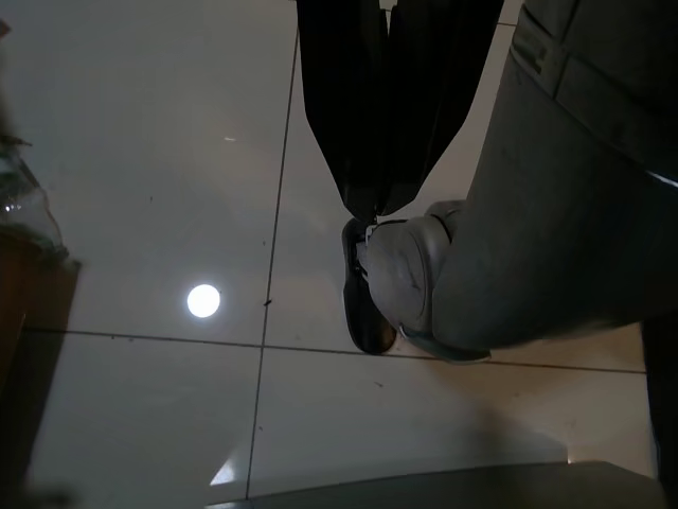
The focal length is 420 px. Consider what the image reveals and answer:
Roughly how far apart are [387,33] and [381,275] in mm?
232

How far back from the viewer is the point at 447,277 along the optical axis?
0.199 meters

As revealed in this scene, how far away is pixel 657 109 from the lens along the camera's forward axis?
0.324 feet

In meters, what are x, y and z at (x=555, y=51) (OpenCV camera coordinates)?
(0.059, -0.057, 0.111)

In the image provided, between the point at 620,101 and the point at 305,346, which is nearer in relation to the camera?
the point at 620,101

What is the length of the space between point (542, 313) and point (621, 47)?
9.4 cm

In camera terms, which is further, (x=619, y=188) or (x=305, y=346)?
(x=305, y=346)

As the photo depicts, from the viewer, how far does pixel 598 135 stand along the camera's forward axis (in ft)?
0.362

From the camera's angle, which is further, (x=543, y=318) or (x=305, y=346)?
(x=305, y=346)

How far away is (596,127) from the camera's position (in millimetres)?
110

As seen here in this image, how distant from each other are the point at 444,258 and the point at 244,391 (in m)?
0.418

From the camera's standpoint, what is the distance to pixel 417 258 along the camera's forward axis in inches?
8.94

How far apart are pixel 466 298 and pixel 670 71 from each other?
11.2 cm

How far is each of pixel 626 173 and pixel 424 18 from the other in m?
0.081

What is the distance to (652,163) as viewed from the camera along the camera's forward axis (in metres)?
0.106

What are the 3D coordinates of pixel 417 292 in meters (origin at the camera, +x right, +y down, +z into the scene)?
(0.045, 0.017, 0.233)

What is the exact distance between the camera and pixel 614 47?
0.098 meters

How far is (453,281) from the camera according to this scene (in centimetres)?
19.4

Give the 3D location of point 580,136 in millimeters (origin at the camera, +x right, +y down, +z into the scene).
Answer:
(67, -35, 114)

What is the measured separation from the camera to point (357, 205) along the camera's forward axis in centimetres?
9.0

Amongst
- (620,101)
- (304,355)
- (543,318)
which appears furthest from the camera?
(304,355)

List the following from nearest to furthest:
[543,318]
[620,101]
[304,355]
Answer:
[620,101] < [543,318] < [304,355]

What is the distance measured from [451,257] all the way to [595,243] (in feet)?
0.241
